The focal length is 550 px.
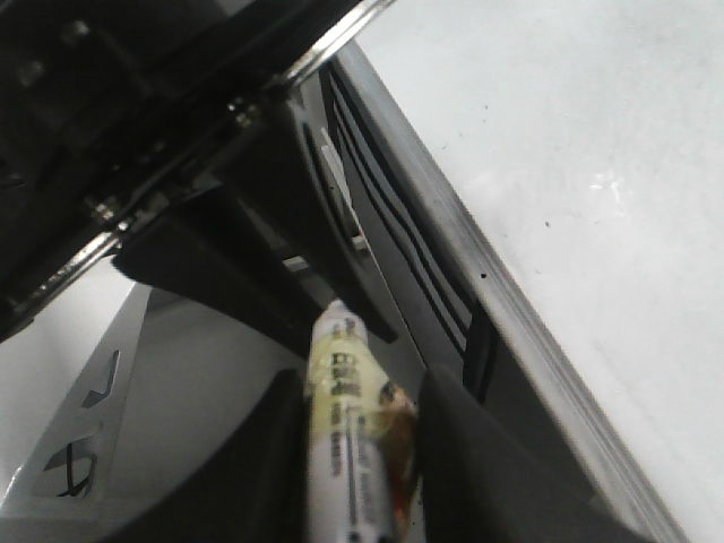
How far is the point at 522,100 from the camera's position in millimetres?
287

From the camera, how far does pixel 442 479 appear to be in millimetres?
89

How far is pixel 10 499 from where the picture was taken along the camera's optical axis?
423 millimetres

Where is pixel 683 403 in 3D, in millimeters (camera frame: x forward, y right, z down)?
(206, 117, 53)

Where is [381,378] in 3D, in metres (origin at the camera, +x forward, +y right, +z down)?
(0.110, 0.003, 0.023)

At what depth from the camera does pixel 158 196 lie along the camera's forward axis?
147mm

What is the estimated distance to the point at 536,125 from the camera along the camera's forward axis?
10.93 inches

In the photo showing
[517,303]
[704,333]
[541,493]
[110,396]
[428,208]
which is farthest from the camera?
[110,396]

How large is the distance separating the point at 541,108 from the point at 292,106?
7.00 inches

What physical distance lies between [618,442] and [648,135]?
0.413 feet

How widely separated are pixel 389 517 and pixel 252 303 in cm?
10.3

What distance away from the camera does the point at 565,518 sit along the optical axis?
0.211ft

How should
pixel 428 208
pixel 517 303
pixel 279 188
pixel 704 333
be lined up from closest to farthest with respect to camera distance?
pixel 279 188 < pixel 704 333 < pixel 517 303 < pixel 428 208

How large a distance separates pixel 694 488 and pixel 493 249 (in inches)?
5.13

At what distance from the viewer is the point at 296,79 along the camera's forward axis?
141 mm

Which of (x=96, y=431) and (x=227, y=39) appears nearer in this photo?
(x=227, y=39)

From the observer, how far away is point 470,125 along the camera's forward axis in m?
0.31

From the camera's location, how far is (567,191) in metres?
0.26

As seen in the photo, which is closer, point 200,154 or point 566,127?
point 200,154

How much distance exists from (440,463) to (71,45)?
0.11 metres

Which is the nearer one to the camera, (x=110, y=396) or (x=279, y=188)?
(x=279, y=188)

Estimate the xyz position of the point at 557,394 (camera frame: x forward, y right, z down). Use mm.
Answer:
(236, 81, 57)

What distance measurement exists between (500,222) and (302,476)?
210 millimetres
